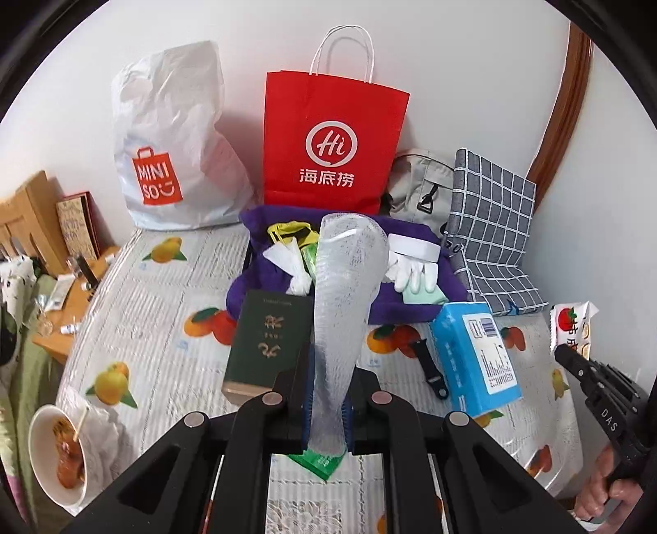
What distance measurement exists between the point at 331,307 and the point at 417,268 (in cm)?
31.6

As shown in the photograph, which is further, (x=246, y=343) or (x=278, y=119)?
(x=278, y=119)

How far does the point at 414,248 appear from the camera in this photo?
376 mm

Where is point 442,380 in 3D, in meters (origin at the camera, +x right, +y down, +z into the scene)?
(0.159, 0.128, 0.297)

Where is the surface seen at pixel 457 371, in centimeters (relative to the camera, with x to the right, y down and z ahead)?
(16.9, 10.9, 27.6)

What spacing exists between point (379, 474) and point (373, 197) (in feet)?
1.453

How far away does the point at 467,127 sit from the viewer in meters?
0.435

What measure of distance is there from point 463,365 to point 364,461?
0.163m

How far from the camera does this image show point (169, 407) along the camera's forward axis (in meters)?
0.225

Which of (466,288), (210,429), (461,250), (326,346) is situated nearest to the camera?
(210,429)

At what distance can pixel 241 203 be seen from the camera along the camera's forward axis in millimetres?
425

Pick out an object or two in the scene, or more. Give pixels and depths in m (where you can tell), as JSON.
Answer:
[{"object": "purple towel", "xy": [254, 284]}, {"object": "green packet", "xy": [319, 461], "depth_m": 0.216}]

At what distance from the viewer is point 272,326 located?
9.82 inches

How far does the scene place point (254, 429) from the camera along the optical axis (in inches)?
2.46

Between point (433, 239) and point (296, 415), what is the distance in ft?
1.475

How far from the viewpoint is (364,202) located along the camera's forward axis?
18.06 inches

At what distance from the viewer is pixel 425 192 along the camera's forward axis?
452 millimetres

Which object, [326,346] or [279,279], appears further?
[279,279]
